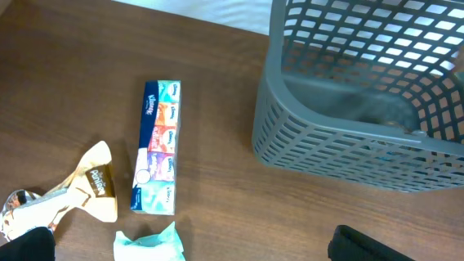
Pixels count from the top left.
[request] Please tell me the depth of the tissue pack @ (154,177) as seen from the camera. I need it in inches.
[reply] 19 in.
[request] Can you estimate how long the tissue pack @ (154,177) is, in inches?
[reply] 11 in.
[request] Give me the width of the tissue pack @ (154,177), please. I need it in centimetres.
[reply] 7 cm.
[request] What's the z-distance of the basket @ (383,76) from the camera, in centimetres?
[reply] 57 cm.
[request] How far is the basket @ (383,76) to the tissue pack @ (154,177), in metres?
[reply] 0.53 m.
